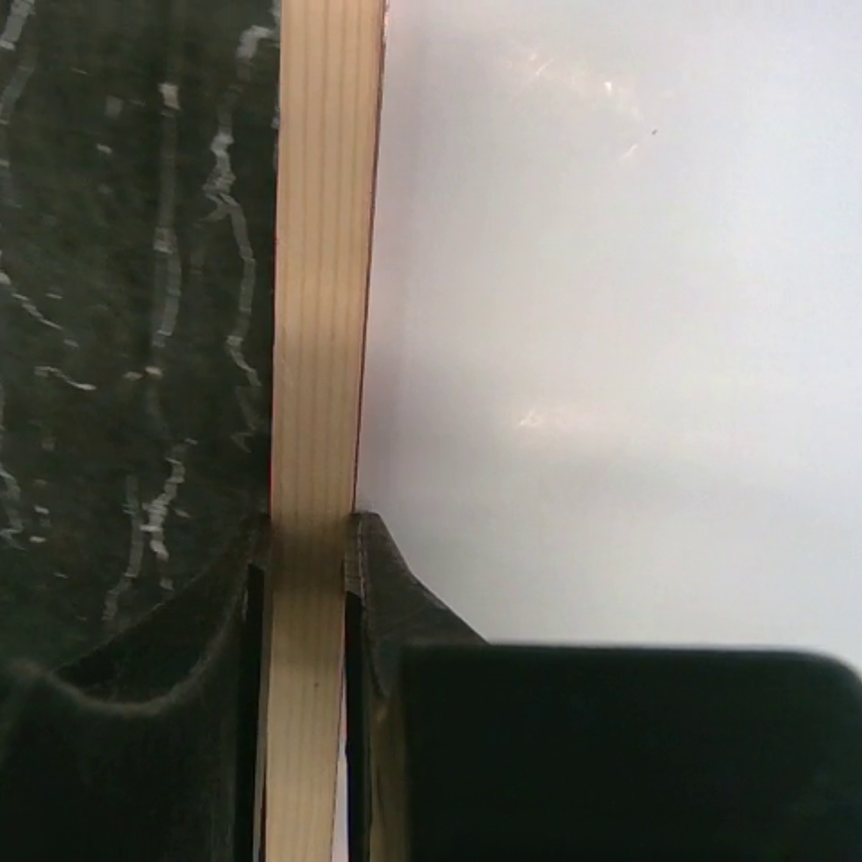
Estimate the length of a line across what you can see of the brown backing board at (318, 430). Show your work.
True span ≈ 1.5 cm
Edges: (273, 429), (356, 431)
Span in pixels = √((356 − 273)² + (431 − 429)²) = 83 px
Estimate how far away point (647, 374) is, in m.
0.164
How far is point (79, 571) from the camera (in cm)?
20.3
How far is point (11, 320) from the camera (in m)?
0.179
